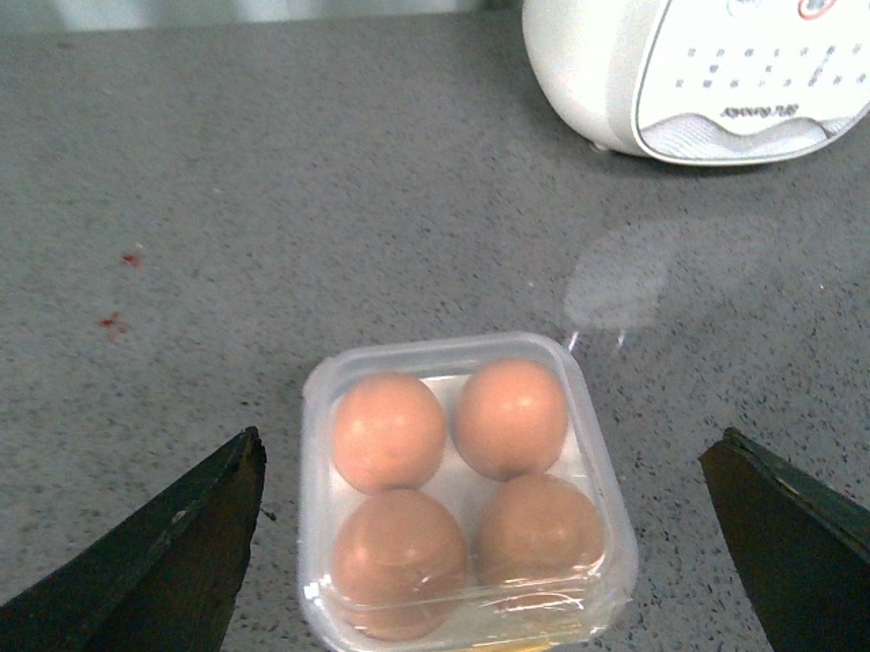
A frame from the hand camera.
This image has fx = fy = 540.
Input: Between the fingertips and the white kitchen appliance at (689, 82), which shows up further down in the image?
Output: The fingertips.
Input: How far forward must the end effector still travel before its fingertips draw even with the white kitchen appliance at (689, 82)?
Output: 23.7 cm.
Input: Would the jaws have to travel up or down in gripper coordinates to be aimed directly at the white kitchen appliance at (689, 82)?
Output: Up.
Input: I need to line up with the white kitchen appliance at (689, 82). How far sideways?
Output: 12.7 cm to the right.
